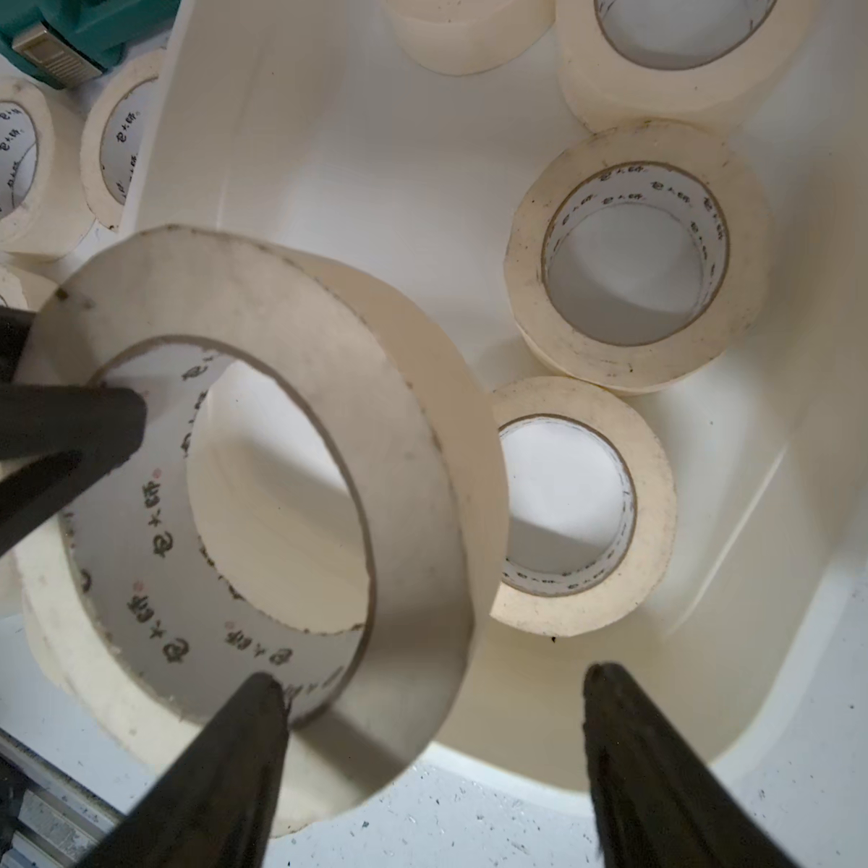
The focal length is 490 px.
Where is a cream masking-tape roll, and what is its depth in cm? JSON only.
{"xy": [12, 185], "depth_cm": 37.7}
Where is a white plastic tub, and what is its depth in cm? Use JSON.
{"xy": [345, 155], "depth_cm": 30.2}
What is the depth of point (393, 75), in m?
0.297
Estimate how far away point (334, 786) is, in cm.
10.6
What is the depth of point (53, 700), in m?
0.347
